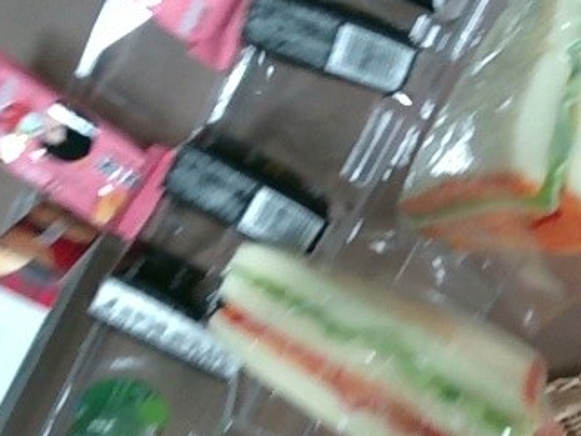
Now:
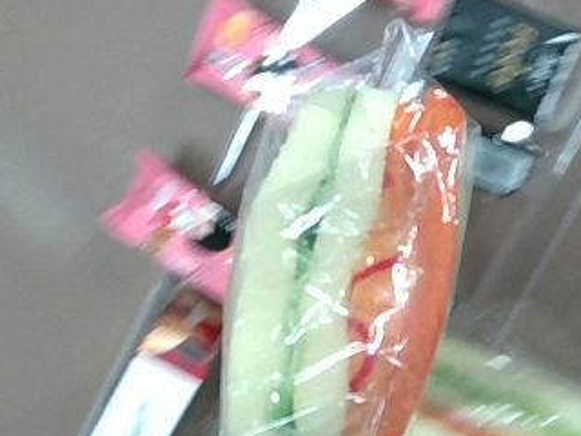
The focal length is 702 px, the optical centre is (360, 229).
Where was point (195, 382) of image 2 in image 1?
[43, 308]
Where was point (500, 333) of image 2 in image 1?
[408, 253]
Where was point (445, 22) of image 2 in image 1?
out of view
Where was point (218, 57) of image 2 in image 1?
out of view
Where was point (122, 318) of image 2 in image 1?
out of view
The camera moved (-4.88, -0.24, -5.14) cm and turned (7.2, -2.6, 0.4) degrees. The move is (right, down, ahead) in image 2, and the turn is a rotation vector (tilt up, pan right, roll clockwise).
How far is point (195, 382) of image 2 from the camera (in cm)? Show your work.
Match in image 1: (43, 308)
Lens distortion: small
With the camera's turn undone = (43, 308) rotated by (-7.2, 2.6, -0.4) degrees = (75, 399)
Shift in x = 75 − 195 = -120 px
Pixels from centre = 75 − 360 = -285 px
Depth = (focal length × move right − pixels from centre × move ahead) ÷ shift = (702 × (-4.88) − (-285) × (-5.14)) ÷ (-120) = (-3425.76 − 1464.9) ÷ (-120) = -4890.66 ÷ (-120) = 40.8 cm
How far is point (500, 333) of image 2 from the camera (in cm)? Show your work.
Match in image 1: (408, 253)
Lens distortion: small
With the camera's turn undone = (408, 253) rotated by (-7.2, 2.6, -0.4) degrees = (441, 342)
Shift in x = 441 − 500 = -59 px
Pixels from centre = 441 − 360 = 81 px
Depth = (focal length × move right − pixels from centre × move ahead) ÷ shift = (702 × (-4.88) − 81 × (-5.14)) ÷ (-59) = (-3425.76 − (-416.34)) ÷ (-59) = -3009.42 ÷ (-59) = 51.0 cm
